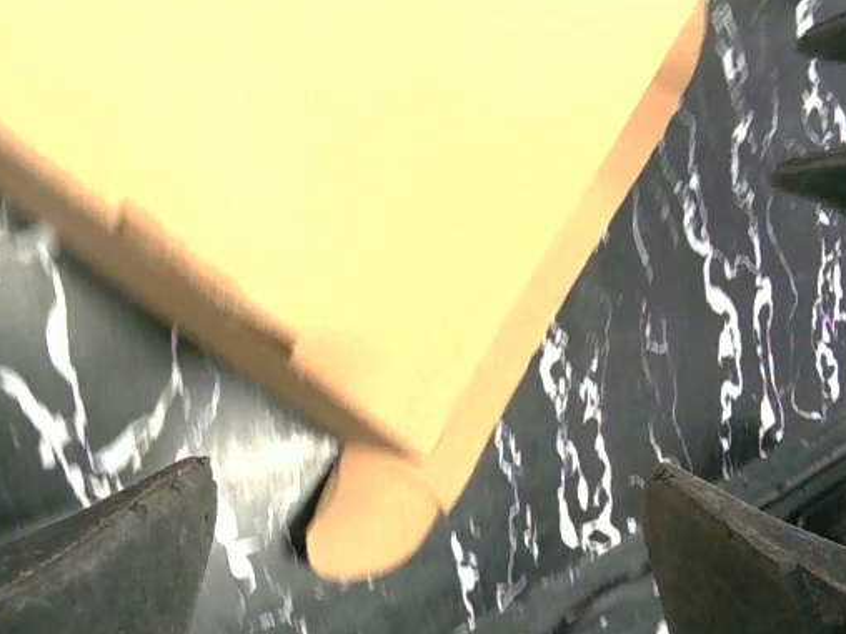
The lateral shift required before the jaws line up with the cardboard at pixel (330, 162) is 1.2 inches left.
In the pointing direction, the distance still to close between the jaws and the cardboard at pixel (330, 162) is 4.4 inches.
